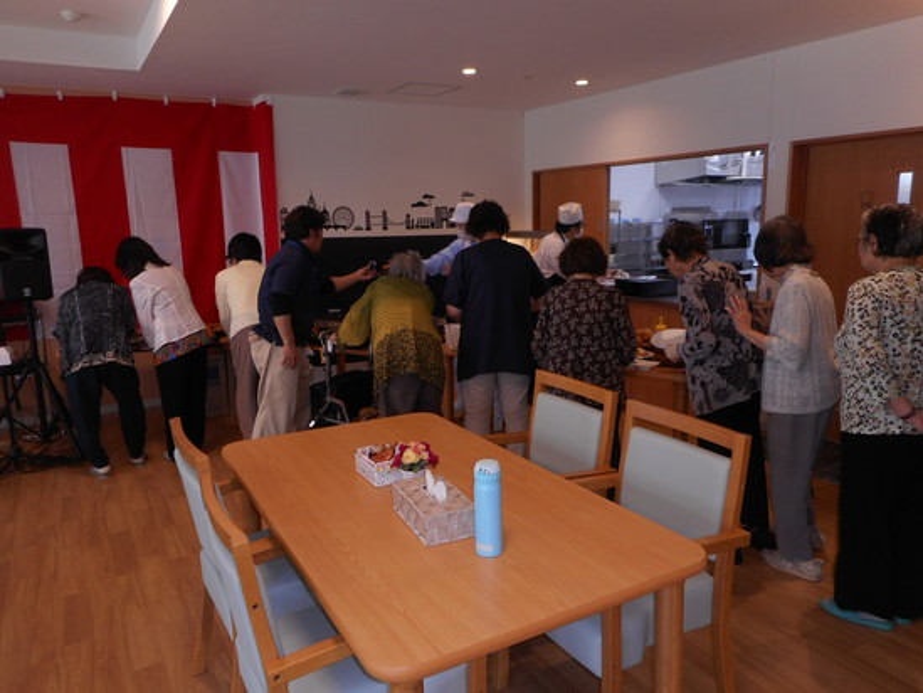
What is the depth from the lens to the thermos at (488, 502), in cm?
161.5
